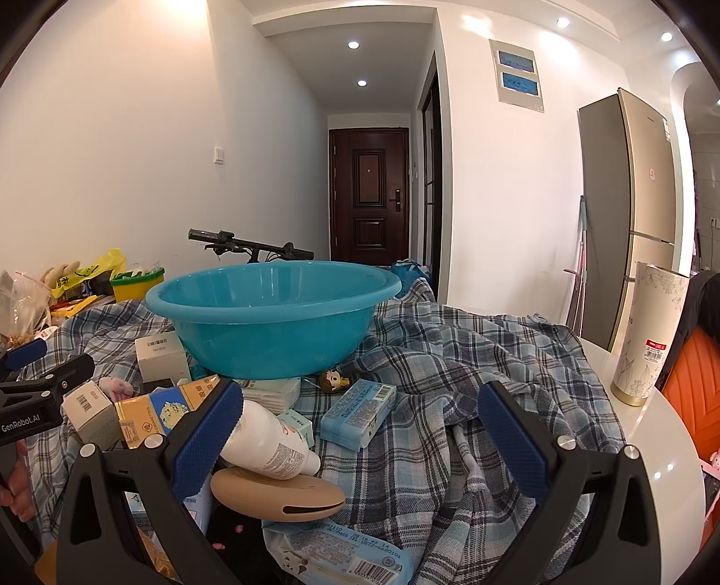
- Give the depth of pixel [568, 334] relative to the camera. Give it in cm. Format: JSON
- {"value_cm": 37.1}
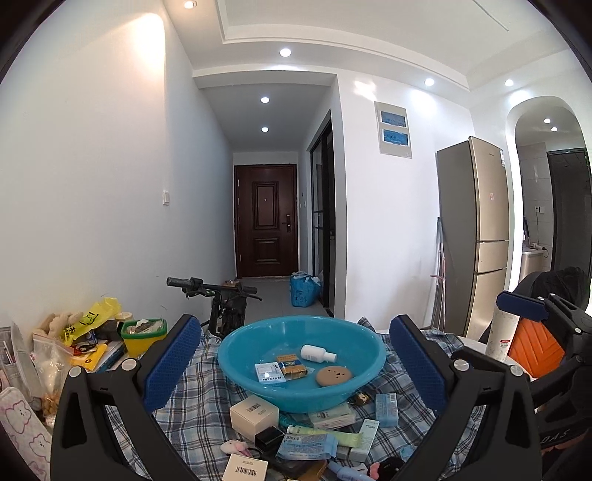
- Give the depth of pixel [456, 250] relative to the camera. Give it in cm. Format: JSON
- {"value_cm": 158.9}
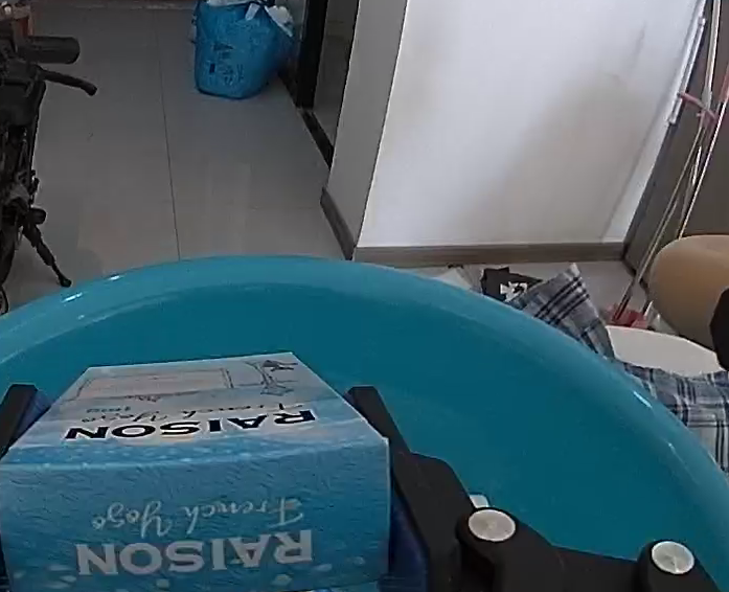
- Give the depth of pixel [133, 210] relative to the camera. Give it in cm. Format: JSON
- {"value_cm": 175.6}
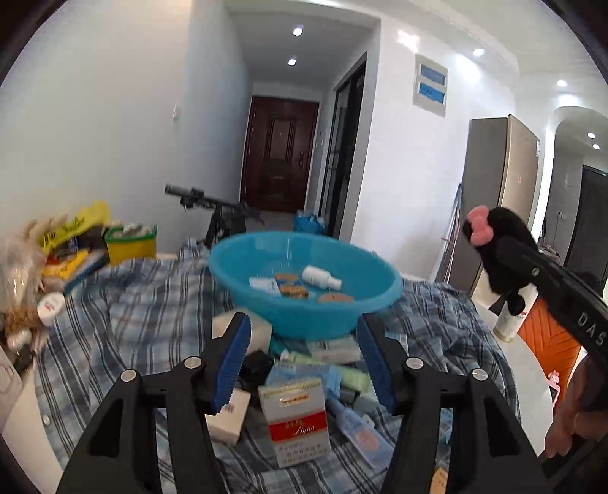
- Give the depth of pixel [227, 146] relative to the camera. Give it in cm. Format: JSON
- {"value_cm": 252.9}
